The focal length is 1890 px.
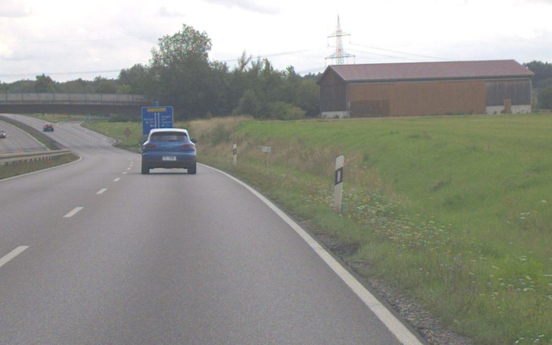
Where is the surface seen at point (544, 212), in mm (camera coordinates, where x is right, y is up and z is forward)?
(4058, -602, 28638)

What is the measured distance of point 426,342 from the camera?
13.1 metres

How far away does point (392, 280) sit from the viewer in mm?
18726

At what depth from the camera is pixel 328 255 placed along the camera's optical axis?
21348 millimetres

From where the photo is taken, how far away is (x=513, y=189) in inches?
1416

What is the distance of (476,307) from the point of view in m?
14.6

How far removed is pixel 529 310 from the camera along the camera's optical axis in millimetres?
14402

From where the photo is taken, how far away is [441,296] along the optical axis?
16.4m

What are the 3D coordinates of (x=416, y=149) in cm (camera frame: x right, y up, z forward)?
(470, 76, 6311)

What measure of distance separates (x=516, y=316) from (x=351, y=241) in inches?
411

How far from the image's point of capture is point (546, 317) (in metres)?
13.4

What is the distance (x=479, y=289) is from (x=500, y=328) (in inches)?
112

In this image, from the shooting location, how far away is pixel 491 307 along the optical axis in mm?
14972

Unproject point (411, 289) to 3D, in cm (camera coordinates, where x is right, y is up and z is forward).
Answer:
(126, -107, 1756)
